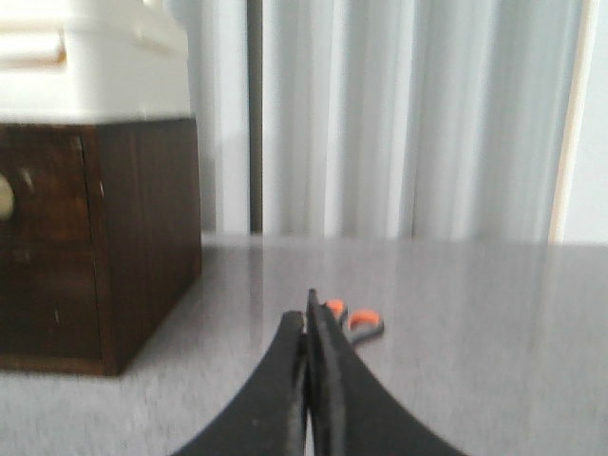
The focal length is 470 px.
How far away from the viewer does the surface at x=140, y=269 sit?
~17.2 in
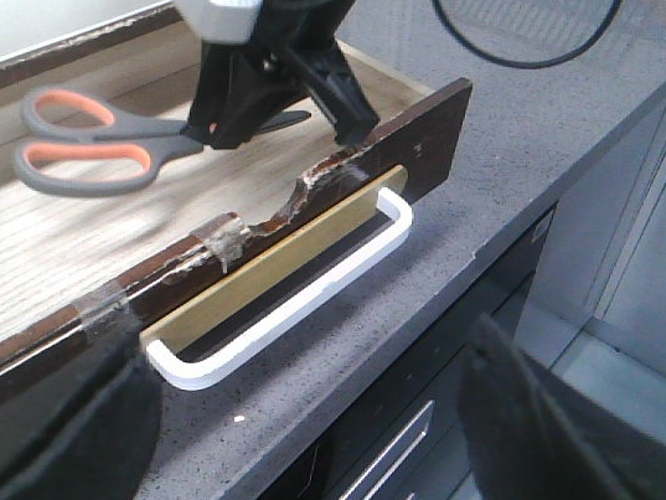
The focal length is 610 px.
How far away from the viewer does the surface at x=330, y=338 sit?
~17.8 in
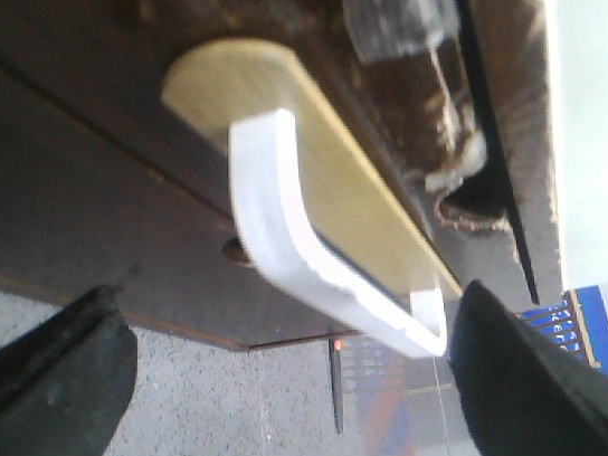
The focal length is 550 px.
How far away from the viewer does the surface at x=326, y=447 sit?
~19.2 in
